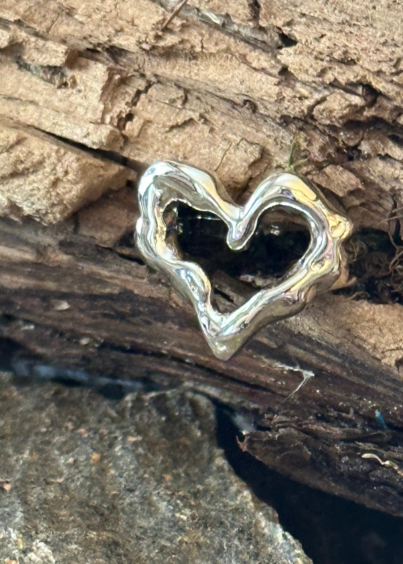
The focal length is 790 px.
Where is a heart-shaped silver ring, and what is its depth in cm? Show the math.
Pixel: (238, 239)
Edge pixels: (141, 212), (336, 280)
Apparent size = sqrt((336 - 141)^2 + (280 - 212)^2) = 207 px
True size: about 2.2 cm
Distance = focal length * true size / apparent size = 790 * 2.2 / 207 = 8.4 cm
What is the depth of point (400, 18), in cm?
8.1
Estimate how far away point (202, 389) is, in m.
0.105
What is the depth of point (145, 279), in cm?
9.8
